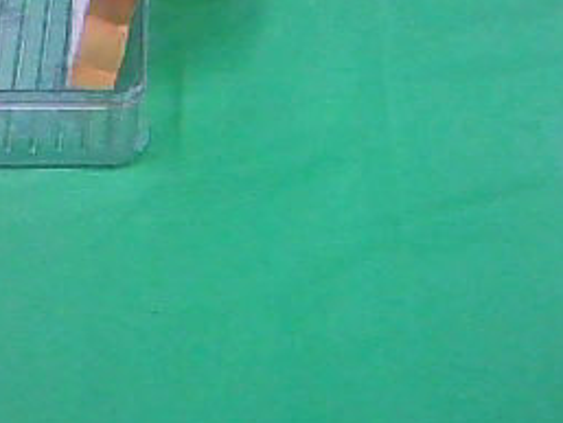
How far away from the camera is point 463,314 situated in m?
0.428

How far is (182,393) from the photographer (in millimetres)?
397

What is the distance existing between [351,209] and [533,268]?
0.249 feet

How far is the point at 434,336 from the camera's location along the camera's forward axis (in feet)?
1.382

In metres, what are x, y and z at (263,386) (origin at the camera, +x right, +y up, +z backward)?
(-0.007, -0.064, -0.402)

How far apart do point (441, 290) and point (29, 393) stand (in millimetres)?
163

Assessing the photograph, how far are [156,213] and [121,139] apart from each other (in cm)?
3.9

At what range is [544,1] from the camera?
0.546 metres

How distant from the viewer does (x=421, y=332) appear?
421mm

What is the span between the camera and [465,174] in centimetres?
47.2

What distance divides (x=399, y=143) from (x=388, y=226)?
4.7cm

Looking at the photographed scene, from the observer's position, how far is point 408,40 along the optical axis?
0.521 meters

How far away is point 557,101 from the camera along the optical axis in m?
0.503

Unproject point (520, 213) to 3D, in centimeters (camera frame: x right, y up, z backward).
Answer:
(9.9, -0.1, -46.1)

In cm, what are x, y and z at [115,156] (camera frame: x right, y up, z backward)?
(-7.1, 2.3, -46.2)

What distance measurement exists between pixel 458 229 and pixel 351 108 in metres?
0.077

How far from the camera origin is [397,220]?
1.492 feet

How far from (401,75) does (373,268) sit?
11.1cm
